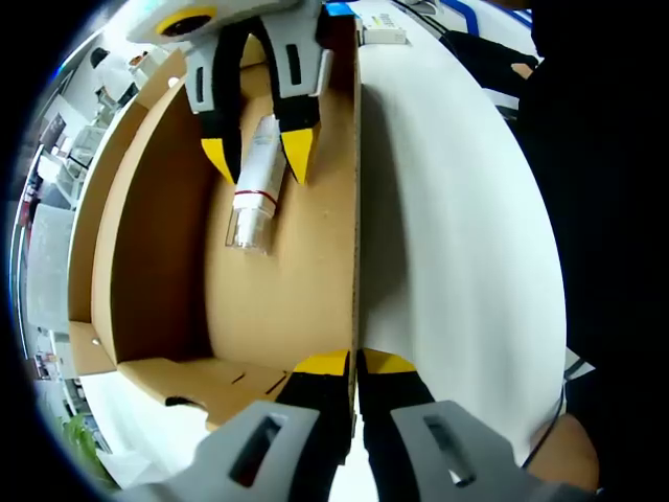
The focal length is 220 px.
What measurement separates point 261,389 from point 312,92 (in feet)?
0.572

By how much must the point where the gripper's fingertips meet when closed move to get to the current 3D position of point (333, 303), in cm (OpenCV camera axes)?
(-0.6, -1.6, 2.5)

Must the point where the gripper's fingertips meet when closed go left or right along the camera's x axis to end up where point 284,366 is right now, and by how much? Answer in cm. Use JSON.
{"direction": "left", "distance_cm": 4.3}

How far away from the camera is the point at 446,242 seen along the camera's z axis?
0.514 ft

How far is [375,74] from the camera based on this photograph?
7.80 inches

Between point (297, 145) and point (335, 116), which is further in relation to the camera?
point (335, 116)

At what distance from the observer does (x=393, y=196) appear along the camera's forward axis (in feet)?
0.550

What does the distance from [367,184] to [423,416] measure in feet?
0.527

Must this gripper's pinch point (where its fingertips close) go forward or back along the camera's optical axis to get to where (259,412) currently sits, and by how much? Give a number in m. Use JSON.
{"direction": "back", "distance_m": 0.072}

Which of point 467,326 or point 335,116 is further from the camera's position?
point 335,116

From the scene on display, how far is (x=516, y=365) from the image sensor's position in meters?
0.130

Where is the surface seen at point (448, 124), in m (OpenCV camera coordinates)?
(0.103, -0.129, 0.176)

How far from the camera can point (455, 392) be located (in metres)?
0.134

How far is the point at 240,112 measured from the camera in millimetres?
200

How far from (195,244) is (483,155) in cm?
28.6

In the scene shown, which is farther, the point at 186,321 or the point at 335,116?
the point at 335,116

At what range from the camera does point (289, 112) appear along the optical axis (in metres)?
0.111

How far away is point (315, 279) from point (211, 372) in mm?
102

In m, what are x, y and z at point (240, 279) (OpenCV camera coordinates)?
(-0.084, 0.020, 0.162)

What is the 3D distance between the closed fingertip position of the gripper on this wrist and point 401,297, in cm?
5.5

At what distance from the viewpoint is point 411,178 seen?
169 millimetres

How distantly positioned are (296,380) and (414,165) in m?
0.175

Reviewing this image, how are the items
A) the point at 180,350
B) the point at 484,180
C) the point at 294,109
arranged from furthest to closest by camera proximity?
the point at 484,180, the point at 180,350, the point at 294,109

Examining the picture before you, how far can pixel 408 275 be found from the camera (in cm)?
15.6

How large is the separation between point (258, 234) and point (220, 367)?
10.4 cm

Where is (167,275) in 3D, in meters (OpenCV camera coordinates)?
(-0.148, 0.018, 0.139)

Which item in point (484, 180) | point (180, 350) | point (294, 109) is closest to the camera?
point (294, 109)
